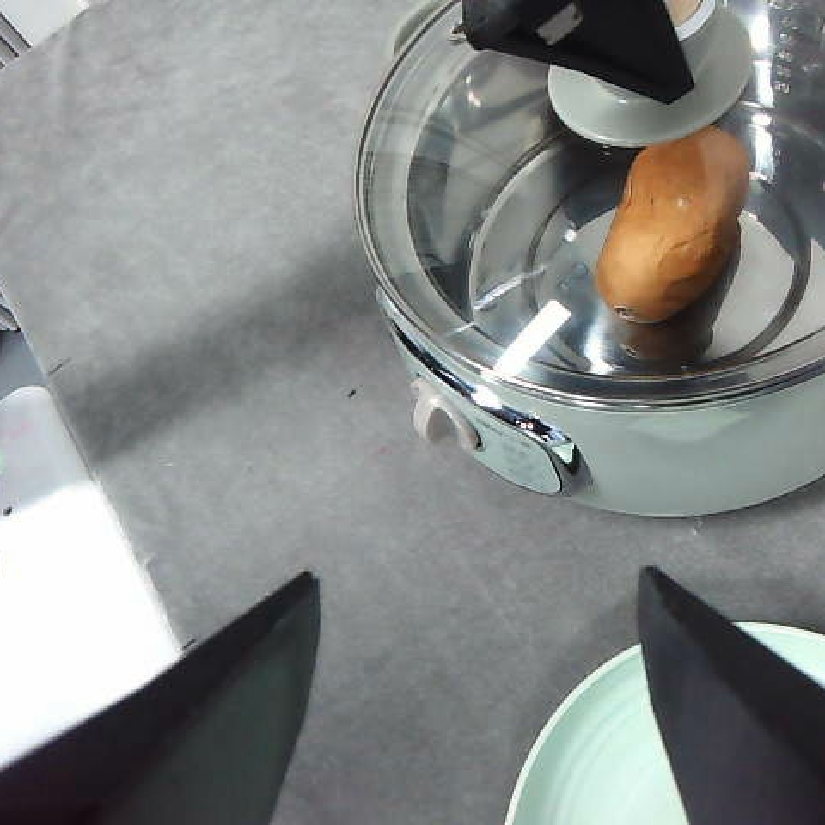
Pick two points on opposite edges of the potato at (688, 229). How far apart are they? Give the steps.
True size ≈ 5.6 cm
Opposite edges: (620, 205), (736, 247)
Size in the image = √((736 - 620)² + (247 - 205)²) = 123 px
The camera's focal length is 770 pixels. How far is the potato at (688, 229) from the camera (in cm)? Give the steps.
Depth = focal length · true size / size in the image = 770 · 5.6 / 123 = 35.1 cm
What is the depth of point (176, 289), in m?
0.51
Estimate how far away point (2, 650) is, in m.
0.44
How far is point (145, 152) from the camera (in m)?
0.58
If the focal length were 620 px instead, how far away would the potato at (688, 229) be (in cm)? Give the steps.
Depth = focal length · true size / size in the image = 620 · 5.6 / 123 = 28.2 cm
